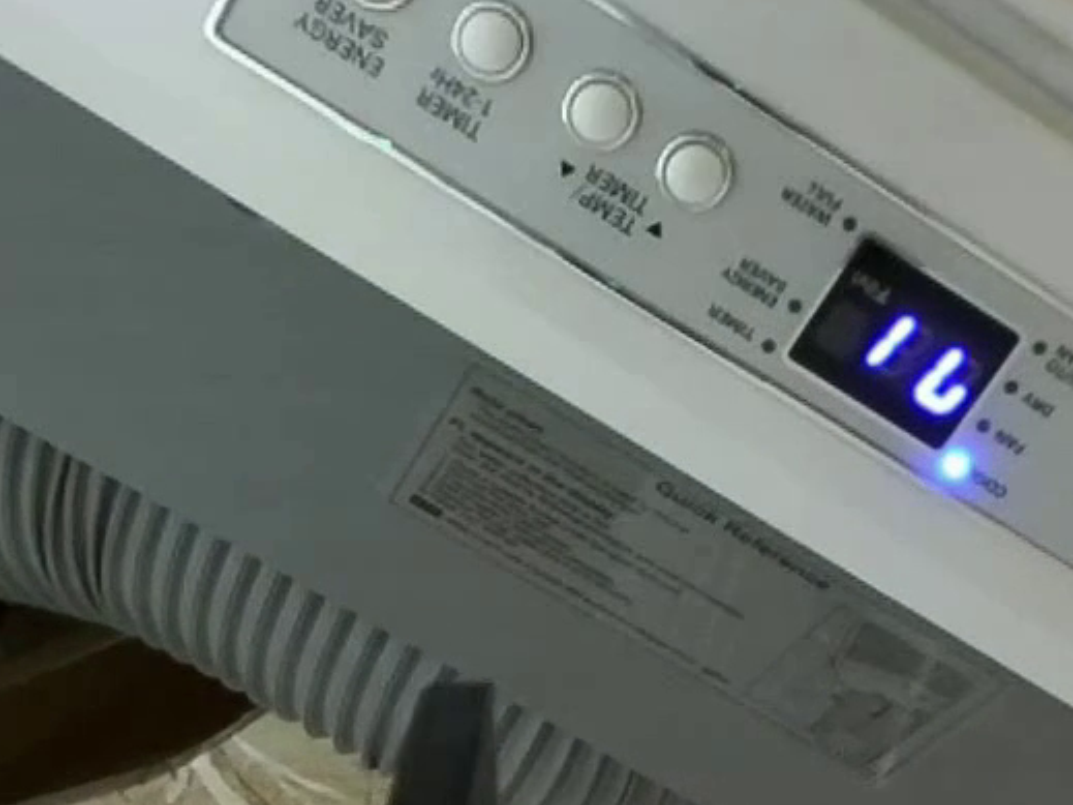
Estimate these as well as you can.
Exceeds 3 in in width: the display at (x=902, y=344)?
no
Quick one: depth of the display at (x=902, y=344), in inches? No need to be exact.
From the viewpoint of this photo, the display at (x=902, y=344) is 13 in away.
